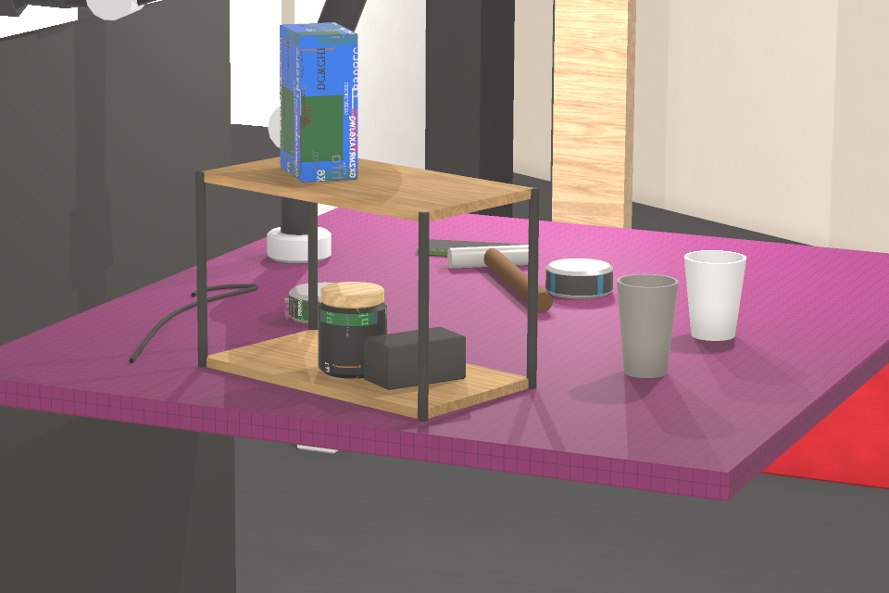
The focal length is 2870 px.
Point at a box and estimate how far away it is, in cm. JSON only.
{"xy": [319, 101], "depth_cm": 313.8}
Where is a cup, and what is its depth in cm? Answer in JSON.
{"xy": [646, 322], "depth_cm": 320.2}
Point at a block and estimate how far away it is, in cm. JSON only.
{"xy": [401, 358], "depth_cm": 312.2}
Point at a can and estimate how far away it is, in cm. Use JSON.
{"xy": [579, 278], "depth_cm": 358.9}
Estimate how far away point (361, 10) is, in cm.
372.8
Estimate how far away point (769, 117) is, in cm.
715.1
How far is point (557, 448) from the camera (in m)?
2.945
